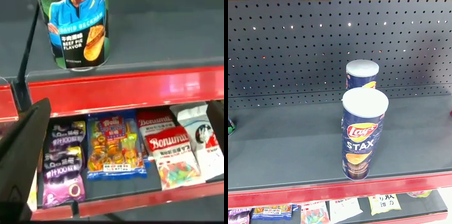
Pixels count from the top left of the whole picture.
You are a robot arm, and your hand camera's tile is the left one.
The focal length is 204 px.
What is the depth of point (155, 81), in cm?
21.9
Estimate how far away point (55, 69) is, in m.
0.213
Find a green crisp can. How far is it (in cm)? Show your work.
Position in the image: (76, 31)
Edge pixels: (48, 35), (108, 33)
Size in pixels = sqrt((108 - 48)^2 + (35 - 33)^2) = 60 px
Actual size: about 5.8 cm
Depth = focal length * actual size / size in pixels = 204 * 5.8 / 60 = 19.7 cm
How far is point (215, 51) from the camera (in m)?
0.238
